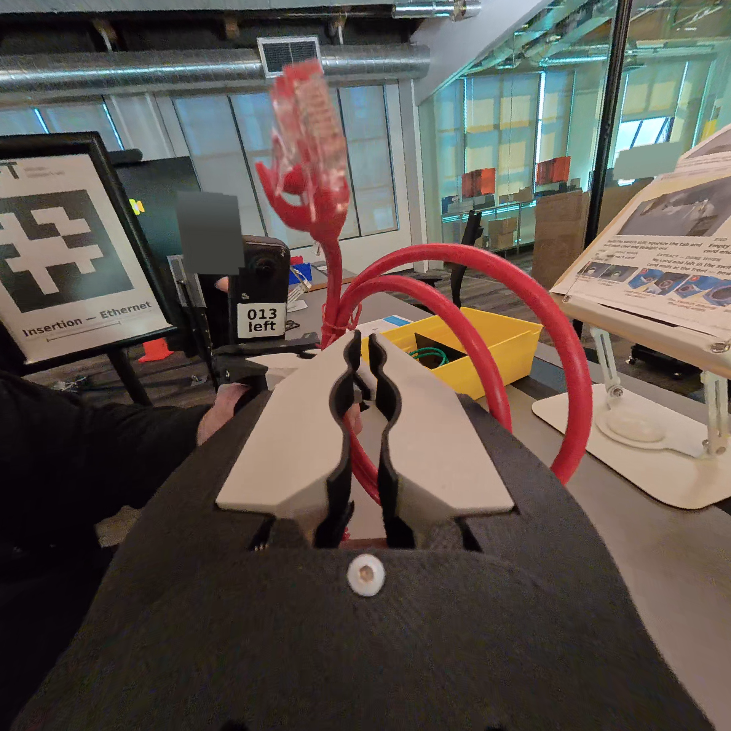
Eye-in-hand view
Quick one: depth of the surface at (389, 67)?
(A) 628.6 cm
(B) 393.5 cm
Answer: (B)
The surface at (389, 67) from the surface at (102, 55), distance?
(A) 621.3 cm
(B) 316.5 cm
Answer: (B)
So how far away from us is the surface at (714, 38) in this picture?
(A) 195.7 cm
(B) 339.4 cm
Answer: (B)
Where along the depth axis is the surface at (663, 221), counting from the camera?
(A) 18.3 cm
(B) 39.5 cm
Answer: (B)
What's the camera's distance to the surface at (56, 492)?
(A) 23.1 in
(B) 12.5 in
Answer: (B)
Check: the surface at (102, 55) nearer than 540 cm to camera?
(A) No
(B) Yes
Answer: (B)
